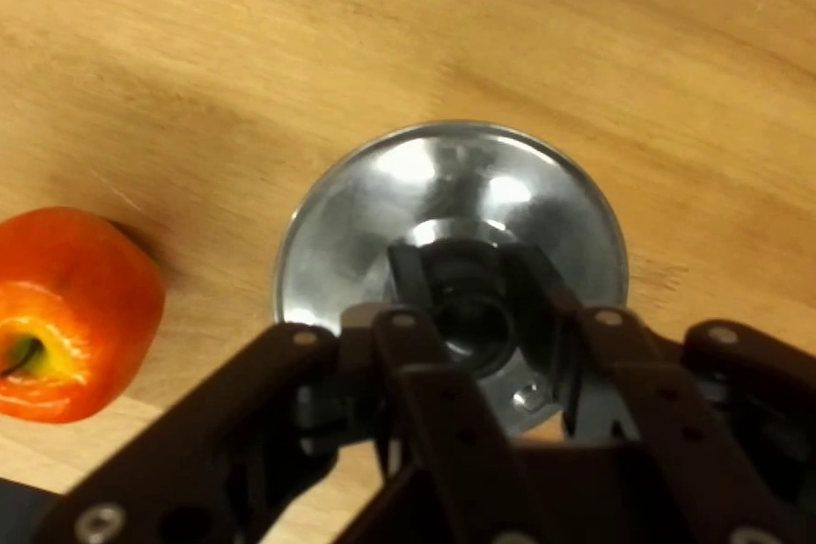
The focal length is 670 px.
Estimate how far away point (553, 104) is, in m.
0.271
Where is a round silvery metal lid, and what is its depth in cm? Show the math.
Location: (455, 179)
Opposite edges: (284, 237), (608, 205)
Apparent span = √((608 − 284)² + (237 − 205)²) = 326 px
Actual span ≈ 8.8 cm
Distance from the camera = focal length × actual span ÷ apparent span = 670 × 8.8 ÷ 326 = 18.1 cm
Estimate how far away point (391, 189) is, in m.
0.180
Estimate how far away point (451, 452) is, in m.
0.084
